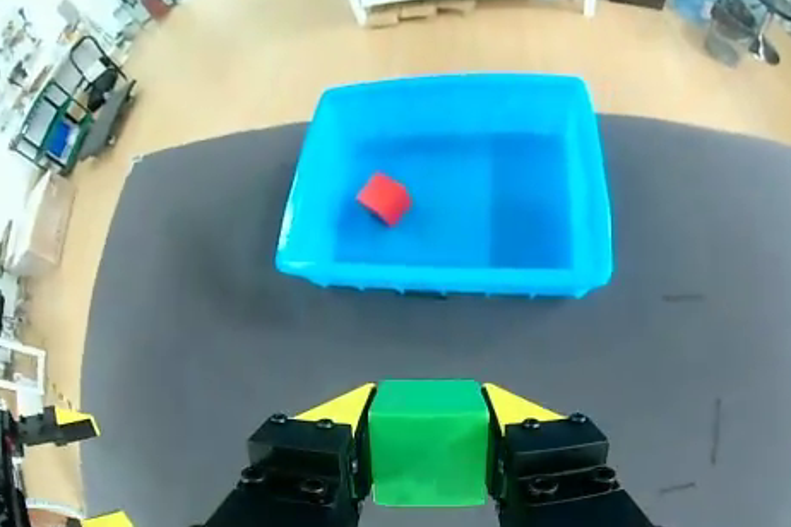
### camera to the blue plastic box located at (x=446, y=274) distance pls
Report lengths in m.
~0.219 metres

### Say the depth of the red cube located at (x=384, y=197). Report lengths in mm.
~287 millimetres

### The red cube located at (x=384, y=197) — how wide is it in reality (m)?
~0.040 metres

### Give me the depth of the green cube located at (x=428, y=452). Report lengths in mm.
~89 millimetres

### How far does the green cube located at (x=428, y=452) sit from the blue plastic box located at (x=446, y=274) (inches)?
~5.4 inches

